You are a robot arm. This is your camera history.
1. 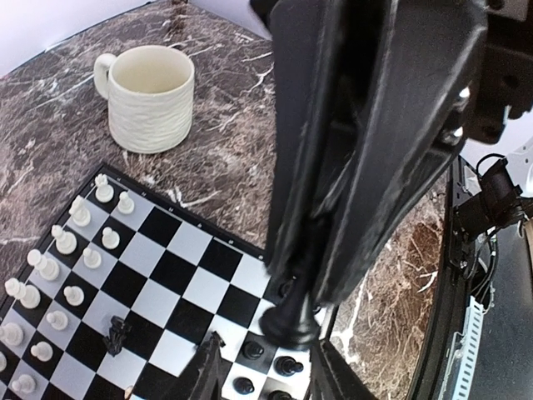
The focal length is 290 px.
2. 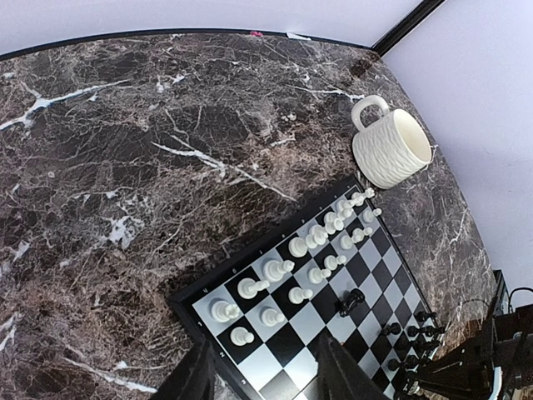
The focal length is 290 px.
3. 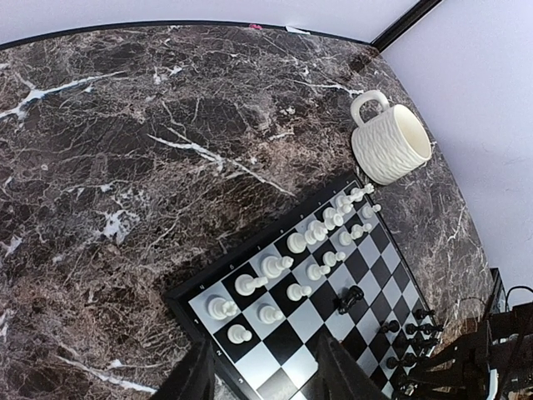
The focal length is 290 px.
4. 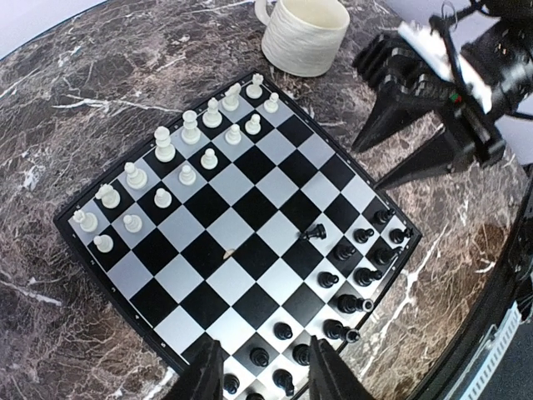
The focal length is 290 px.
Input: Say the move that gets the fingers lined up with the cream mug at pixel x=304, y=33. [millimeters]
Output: 47 to the right; 144 up
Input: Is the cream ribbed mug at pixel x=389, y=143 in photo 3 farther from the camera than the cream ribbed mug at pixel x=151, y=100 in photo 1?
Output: yes
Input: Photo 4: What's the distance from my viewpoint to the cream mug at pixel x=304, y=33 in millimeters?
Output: 282
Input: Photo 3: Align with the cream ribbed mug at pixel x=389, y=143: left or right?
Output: right
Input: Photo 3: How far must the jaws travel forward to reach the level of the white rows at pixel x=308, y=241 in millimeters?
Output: 180
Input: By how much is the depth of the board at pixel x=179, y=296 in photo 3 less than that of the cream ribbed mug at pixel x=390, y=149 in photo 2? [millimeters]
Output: 146
